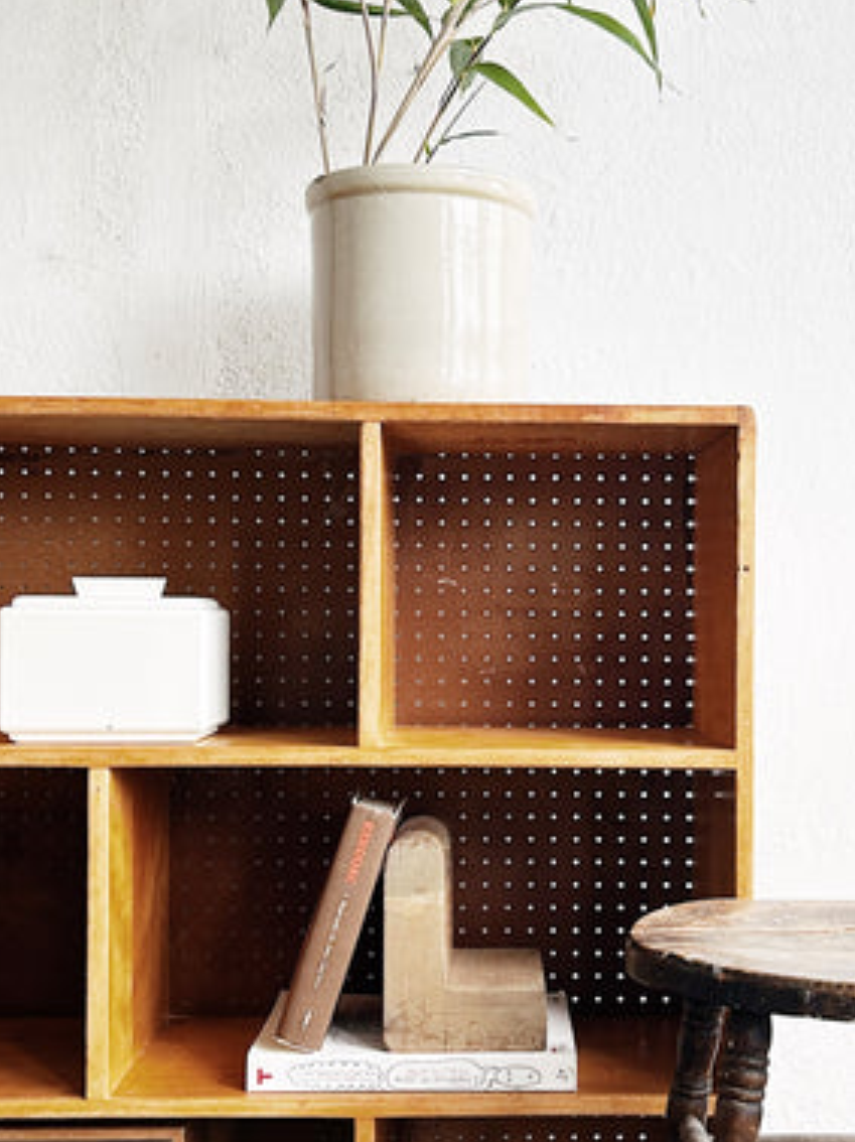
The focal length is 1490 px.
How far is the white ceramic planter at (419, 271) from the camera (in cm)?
175.3
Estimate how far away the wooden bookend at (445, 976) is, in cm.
178.1
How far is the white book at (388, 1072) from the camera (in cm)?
175.9
